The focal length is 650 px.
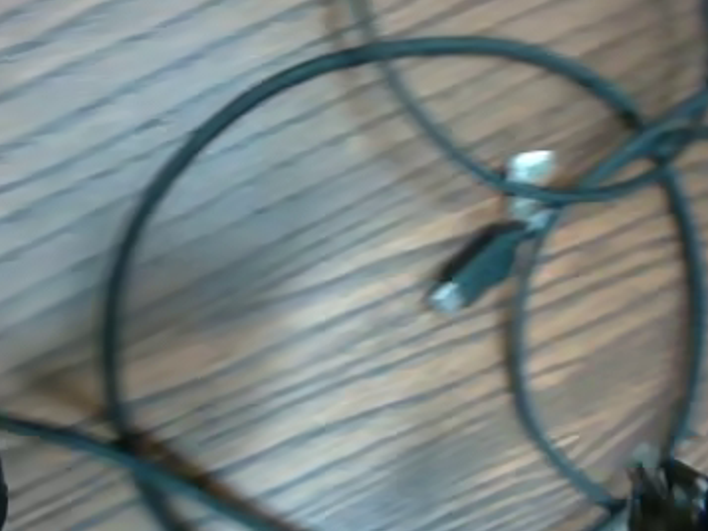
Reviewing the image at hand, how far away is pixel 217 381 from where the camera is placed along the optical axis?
155mm

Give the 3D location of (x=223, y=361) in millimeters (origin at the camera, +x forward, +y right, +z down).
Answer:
(156, -32, 23)

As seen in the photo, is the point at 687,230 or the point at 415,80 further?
the point at 687,230

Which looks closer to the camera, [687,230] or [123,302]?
[123,302]

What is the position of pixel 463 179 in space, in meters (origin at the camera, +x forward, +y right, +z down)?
(0.175, 0.029, -0.023)

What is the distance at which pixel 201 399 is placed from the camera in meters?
0.154

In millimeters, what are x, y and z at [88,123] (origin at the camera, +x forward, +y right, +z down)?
(148, -63, -33)

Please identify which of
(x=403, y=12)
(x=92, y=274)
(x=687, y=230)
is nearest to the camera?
(x=92, y=274)

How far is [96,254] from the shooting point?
148mm

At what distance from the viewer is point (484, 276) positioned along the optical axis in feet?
0.550

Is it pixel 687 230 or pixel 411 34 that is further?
pixel 687 230

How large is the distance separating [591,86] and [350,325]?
0.323 feet

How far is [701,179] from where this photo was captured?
0.645 feet

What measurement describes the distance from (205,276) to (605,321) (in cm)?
11.3

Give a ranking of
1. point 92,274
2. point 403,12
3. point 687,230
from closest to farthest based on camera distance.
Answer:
point 92,274 → point 403,12 → point 687,230

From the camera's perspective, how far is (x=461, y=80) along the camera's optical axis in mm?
175

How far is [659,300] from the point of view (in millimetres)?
191

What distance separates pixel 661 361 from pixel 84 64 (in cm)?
17.6

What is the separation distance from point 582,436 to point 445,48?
11.4 centimetres

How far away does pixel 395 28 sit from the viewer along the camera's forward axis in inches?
6.71

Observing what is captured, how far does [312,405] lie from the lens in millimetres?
161

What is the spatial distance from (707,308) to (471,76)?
9.9 cm
